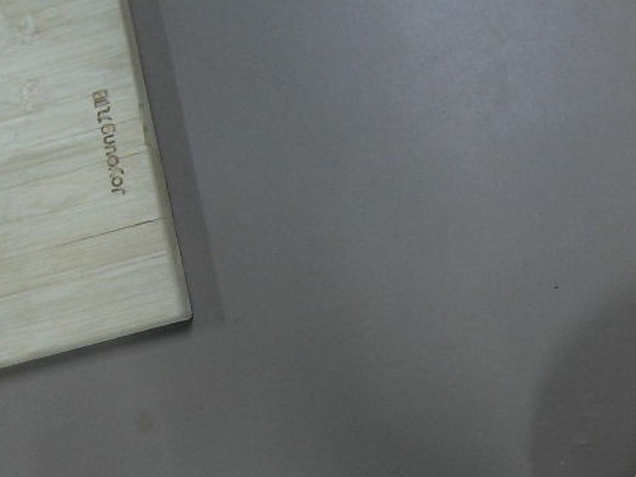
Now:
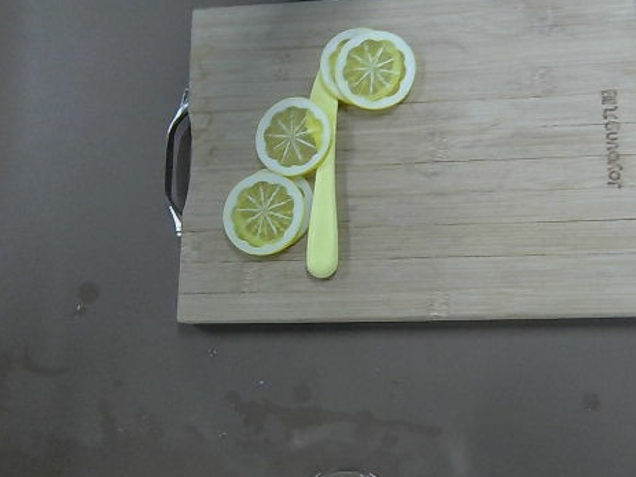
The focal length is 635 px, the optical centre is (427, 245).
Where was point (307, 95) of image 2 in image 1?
out of view
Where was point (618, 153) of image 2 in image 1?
[118, 156]
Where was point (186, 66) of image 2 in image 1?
out of view
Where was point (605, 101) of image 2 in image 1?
[97, 103]
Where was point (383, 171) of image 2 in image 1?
out of view
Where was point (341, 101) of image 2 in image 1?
out of view
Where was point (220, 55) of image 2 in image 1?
out of view
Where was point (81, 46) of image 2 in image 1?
out of view
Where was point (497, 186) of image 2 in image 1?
[1, 219]
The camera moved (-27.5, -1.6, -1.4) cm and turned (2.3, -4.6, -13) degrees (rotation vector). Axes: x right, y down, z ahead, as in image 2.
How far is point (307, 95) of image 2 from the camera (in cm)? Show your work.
Match in image 1: out of view, so can't triangulate
Estimated depth ~ 46.1 cm
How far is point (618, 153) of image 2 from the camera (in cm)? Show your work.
Match in image 1: (118, 156)
Lens distortion: small
Corrected for the turn = (118, 156) rotated by (-2.3, 4.6, 13) degrees = (204, 125)
Shift in x = 204 - 618 = -414 px
Pixels from centre = 204 - 427 = -223 px
Depth = (focal length * move right - pixels from centre * move ahead) / shift = (635 * (-27.5) - (-223) * (-1.4)) / (-414) = (-17462.5 - 312.2) / (-414) = -17774.7 / (-414) = 42.9 cm
